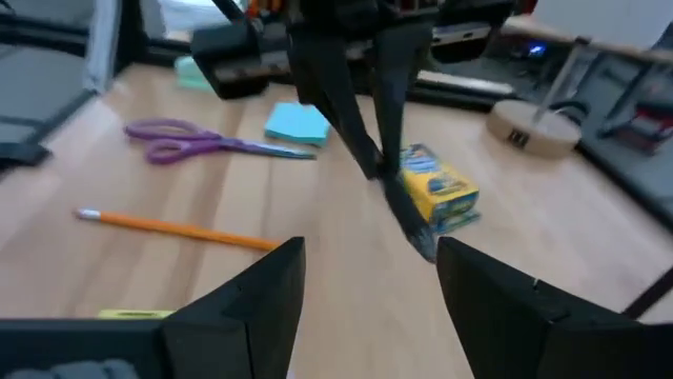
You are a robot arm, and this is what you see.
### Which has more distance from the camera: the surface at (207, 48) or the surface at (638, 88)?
surface at (638, 88)

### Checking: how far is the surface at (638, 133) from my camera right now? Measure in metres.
2.80

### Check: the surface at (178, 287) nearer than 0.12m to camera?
no

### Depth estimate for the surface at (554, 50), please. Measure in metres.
3.47

